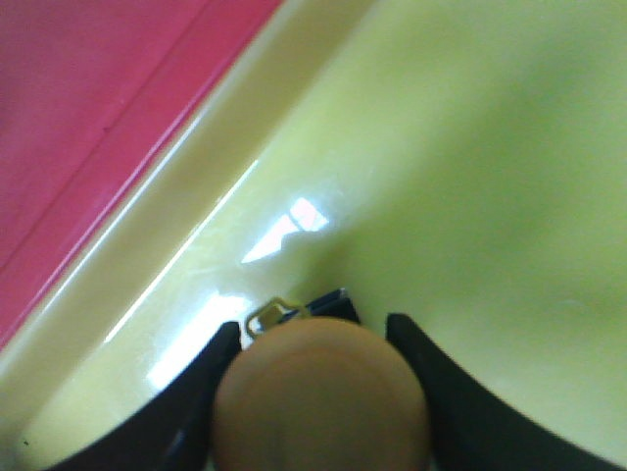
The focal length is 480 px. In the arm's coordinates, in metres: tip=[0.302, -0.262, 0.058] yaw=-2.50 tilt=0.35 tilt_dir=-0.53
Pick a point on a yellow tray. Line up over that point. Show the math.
Yellow tray: pixel (418, 156)
Where the gripper would land: (320, 355)
Offset right in the image ≈ 0.028 m
Offset up in the image ≈ 0.050 m
Image right, in the arm's axes = (cos(yaw), sin(yaw)) = (cos(-2.50), sin(-2.50)) = (-0.801, -0.598)
Image up, in the arm's axes = (-sin(yaw), cos(yaw)) = (0.598, -0.801)
Move = offset right × image right + offset up × image up = 0.028 × (-0.801, -0.598) + 0.050 × (0.598, -0.801) = (0.007, -0.057) m
Goal = tip + move = (0.302, -0.262) + (0.007, -0.057) = (0.309, -0.319) m
Length of the move = √(0.007² + (-0.057)²) = 0.057 m
Lined up already (within 0.02 m)? 0.057 ≥ 0.02, so no
